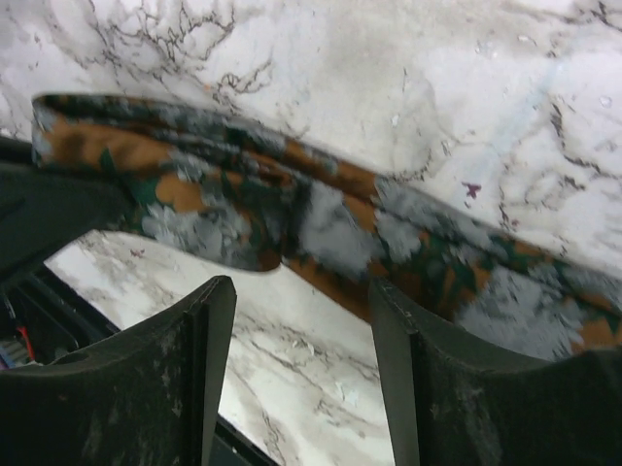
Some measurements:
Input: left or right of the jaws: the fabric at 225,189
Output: left
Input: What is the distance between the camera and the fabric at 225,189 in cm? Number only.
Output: 14.7
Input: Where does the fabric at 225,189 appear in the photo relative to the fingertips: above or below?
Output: above
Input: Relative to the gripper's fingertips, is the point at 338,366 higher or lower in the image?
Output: lower
